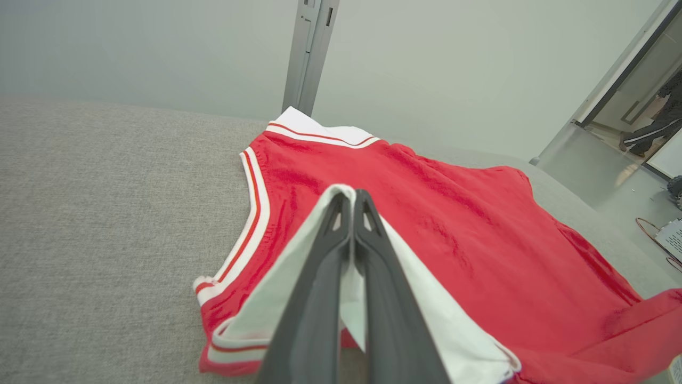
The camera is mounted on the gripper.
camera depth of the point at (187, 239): 7 in.
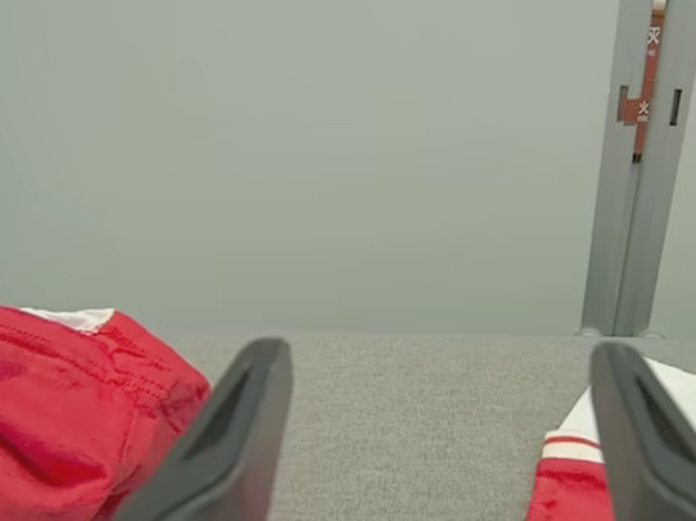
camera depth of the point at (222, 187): 32 in.
